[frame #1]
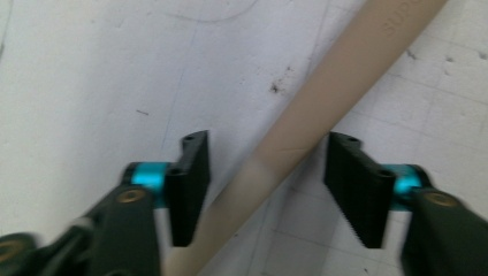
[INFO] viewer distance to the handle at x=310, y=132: 0.090 m
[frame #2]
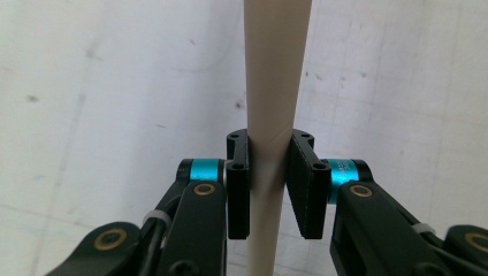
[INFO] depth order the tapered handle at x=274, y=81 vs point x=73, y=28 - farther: point x=73, y=28
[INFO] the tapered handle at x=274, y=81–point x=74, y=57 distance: 0.185 m
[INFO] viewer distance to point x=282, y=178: 0.092 m
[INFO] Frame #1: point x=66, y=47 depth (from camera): 0.102 m
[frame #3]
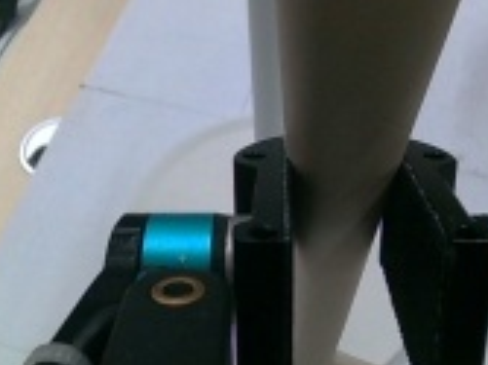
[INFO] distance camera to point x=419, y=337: 0.089 m
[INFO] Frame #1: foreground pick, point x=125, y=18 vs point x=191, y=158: point x=191, y=158
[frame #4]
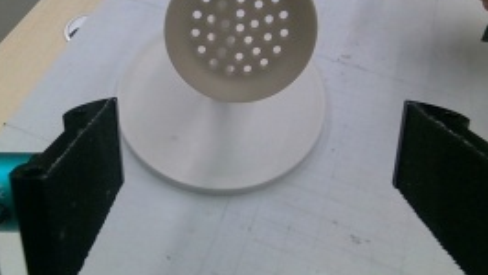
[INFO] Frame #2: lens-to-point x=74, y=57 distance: 0.187 m
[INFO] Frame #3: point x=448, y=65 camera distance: 0.499 m
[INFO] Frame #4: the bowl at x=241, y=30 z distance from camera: 0.264 m
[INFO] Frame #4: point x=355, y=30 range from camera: 0.465 m
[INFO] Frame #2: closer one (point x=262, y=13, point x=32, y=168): point x=262, y=13
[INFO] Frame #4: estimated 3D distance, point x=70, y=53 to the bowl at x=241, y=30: 0.241 m
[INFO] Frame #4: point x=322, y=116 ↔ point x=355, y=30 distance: 0.139 m
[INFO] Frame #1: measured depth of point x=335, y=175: 0.084 m
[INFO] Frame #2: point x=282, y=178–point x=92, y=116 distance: 0.156 m
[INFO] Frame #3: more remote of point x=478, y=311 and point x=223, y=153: point x=223, y=153
